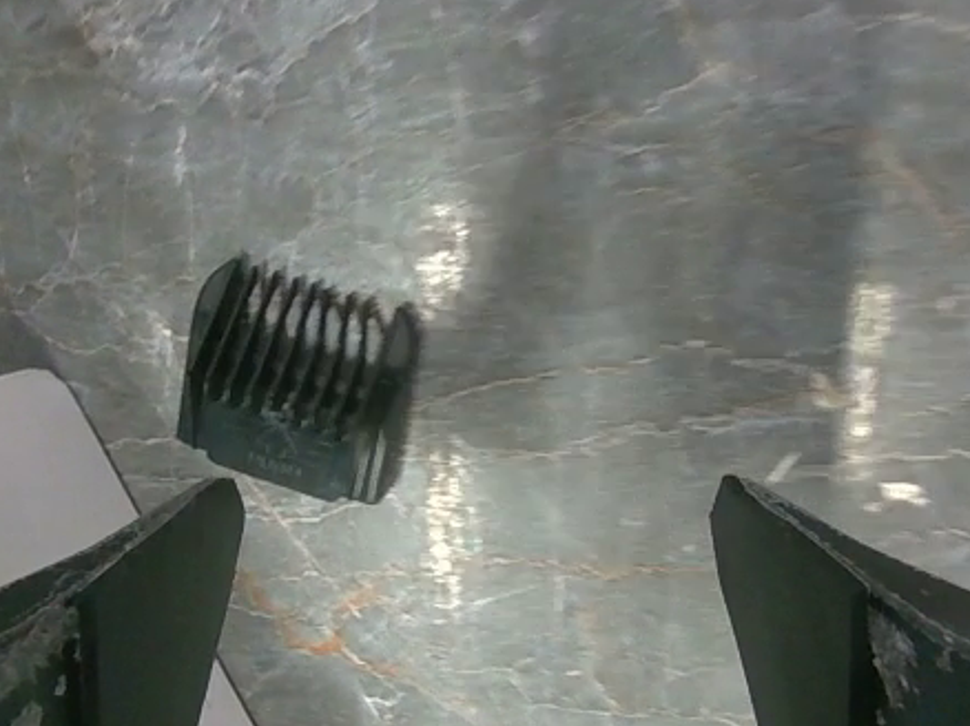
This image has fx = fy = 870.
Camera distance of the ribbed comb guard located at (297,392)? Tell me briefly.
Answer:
About 7.2 inches.
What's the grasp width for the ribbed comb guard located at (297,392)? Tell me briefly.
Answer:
Something like 1.9 inches.
